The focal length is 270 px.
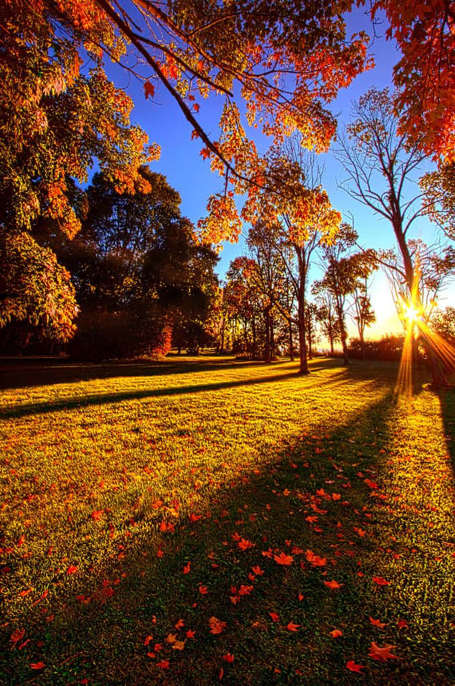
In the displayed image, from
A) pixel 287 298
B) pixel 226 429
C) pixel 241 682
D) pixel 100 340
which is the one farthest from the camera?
pixel 287 298

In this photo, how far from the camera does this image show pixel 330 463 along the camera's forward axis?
4.91 metres

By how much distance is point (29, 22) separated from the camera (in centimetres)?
488

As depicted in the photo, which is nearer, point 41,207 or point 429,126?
point 429,126

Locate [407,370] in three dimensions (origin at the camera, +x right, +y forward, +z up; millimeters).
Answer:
(13150, 19453, -1987)

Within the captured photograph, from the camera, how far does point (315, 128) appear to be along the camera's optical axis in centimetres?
588

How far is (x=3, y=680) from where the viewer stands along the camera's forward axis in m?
1.73

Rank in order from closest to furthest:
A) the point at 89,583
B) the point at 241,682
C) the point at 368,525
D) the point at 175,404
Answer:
the point at 241,682 → the point at 89,583 → the point at 368,525 → the point at 175,404

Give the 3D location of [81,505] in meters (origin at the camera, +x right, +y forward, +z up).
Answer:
(-2.00, 3.63, -2.22)

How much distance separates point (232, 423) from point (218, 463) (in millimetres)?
2281

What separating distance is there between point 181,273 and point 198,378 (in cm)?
986

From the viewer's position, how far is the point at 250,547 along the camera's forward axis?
115 inches

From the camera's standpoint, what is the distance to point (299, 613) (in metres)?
2.18

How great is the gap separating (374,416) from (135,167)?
10.9m

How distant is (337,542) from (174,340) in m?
36.7

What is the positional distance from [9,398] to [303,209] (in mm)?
10443

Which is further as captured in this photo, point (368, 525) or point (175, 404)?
point (175, 404)

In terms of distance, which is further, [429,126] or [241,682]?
[429,126]

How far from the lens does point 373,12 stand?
364cm

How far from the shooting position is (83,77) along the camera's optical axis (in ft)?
26.3

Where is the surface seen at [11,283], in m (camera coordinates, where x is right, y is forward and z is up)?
(-5.97, 7.33, 1.66)

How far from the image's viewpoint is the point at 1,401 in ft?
27.5

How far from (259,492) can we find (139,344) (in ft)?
60.4
